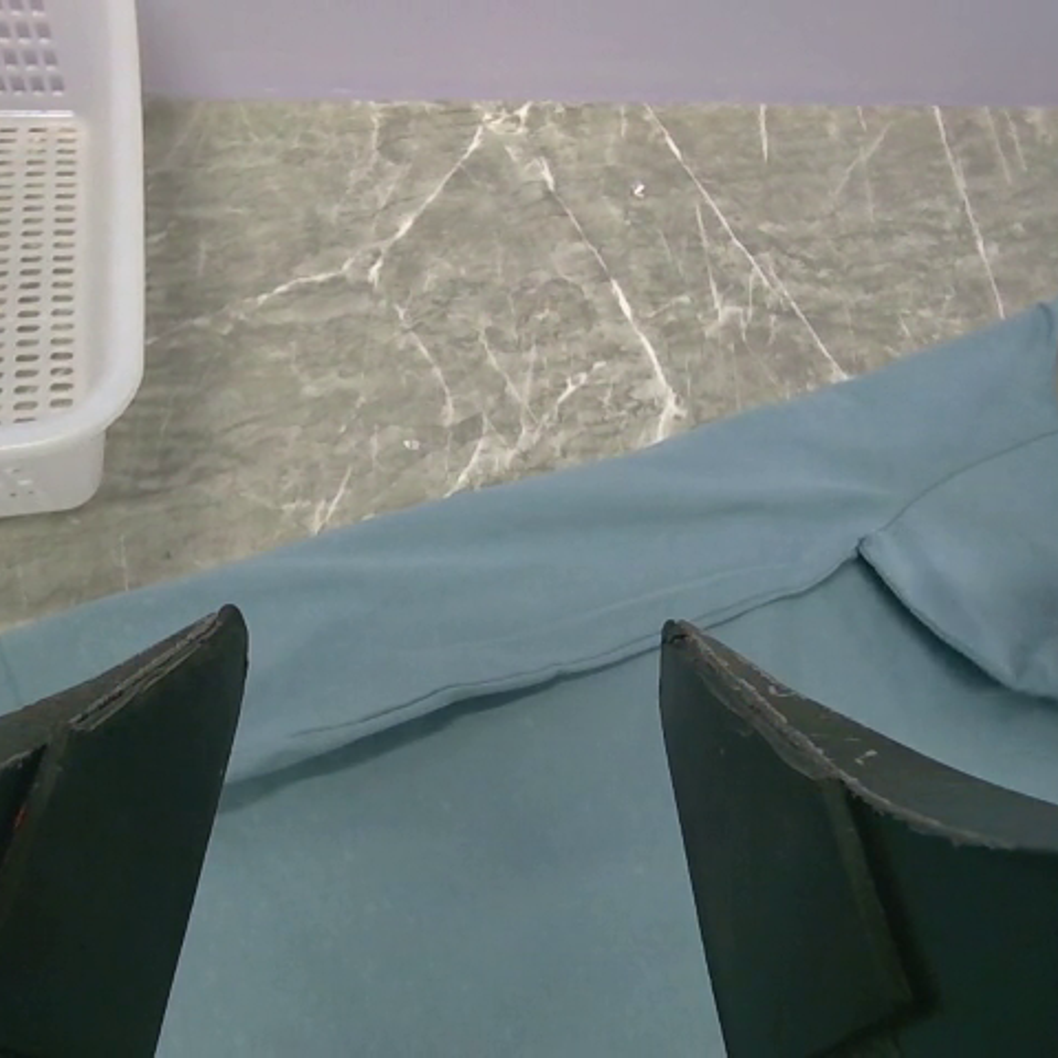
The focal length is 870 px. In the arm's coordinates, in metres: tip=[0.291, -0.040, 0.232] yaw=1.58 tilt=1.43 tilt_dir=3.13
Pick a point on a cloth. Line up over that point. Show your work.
Cloth: at (446, 871)
Spot straight below the gripper: (389, 870)
Error right in the image ≈ 0.023 m
Error up in the image ≈ 0.000 m
Image right, in the arm's axes = (cos(yaw), sin(yaw)) = (cos(1.58), sin(1.58)) = (-0.009, 1.000)
Image up, in the arm's axes = (-sin(yaw), cos(yaw)) = (-1.000, -0.009)
Move = error right × image right + error up × image up = 0.023 × (-0.009, 1.000) + 0.000 × (-1.000, -0.009) = (0.000, 0.023) m
New position = tip + move = (0.291, -0.040) + (0.000, 0.023) = (0.291, -0.017) m
Distance to move = √(0.000² + 0.023²) = 0.023 m
Lined up to begin with (within 0.02 m)? 0.023 ≥ 0.02, so no
